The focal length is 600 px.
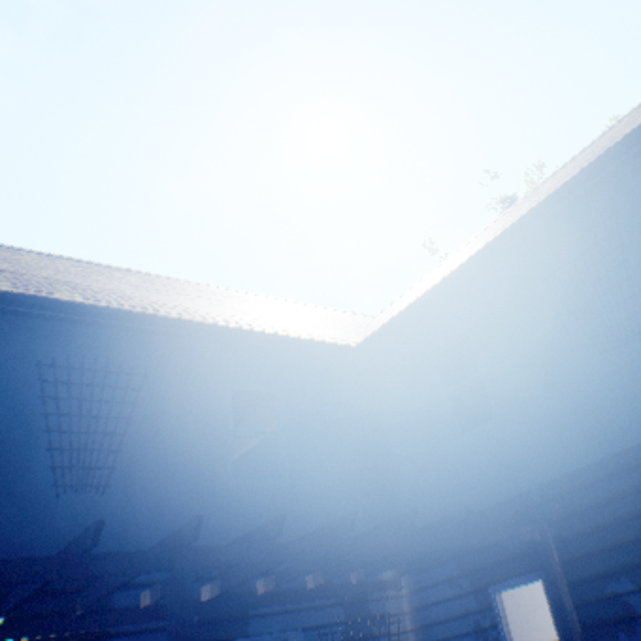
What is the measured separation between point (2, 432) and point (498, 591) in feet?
22.4

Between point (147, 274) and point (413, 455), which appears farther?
point (147, 274)

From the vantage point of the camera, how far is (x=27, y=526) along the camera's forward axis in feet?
26.7

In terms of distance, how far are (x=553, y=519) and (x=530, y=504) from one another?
0.47 metres

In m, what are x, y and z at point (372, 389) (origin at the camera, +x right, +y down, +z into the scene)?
(1.05, 1.20, 11.87)

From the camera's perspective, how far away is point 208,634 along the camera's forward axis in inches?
343

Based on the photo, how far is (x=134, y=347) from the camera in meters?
9.85

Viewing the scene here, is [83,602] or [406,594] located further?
[406,594]

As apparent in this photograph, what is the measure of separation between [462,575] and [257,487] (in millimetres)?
3288

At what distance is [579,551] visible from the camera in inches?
308

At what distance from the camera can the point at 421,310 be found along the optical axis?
35.1ft

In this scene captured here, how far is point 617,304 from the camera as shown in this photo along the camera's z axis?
7.62 meters

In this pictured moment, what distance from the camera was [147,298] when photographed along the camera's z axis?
1160cm

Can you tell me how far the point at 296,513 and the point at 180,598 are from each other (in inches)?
185

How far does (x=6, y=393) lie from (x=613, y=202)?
8.50 m

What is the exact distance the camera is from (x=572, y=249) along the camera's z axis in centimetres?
832

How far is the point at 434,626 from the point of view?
978 centimetres

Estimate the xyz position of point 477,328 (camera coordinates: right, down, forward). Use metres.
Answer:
(2.57, 0.08, 9.71)

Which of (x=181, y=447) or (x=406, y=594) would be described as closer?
(x=181, y=447)

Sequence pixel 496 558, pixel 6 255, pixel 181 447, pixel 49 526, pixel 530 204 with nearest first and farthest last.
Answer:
pixel 49 526, pixel 496 558, pixel 181 447, pixel 530 204, pixel 6 255

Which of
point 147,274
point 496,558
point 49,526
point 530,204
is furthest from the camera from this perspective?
point 147,274

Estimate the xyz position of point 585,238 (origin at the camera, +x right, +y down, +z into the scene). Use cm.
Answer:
(377, -118, 814)

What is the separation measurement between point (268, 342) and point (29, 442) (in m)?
3.84
